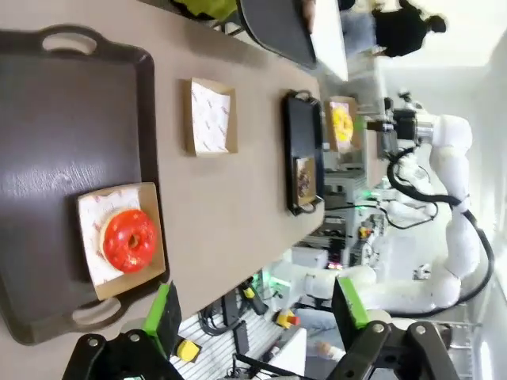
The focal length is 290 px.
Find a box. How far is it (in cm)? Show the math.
Position in the image: (210, 123)
Edges: (209, 80), (212, 156)
Apparent size = √((212 - 209)² + (156 - 80)²) = 76 px
Physical size ≈ 15.3 cm
Depth = focal length · physical size / apparent size = 290 · 15.3 / 76 = 58.4 cm
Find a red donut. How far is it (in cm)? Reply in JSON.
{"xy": [129, 241], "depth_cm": 38.6}
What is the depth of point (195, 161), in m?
0.539
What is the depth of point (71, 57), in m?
0.311
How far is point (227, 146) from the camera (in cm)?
60.4
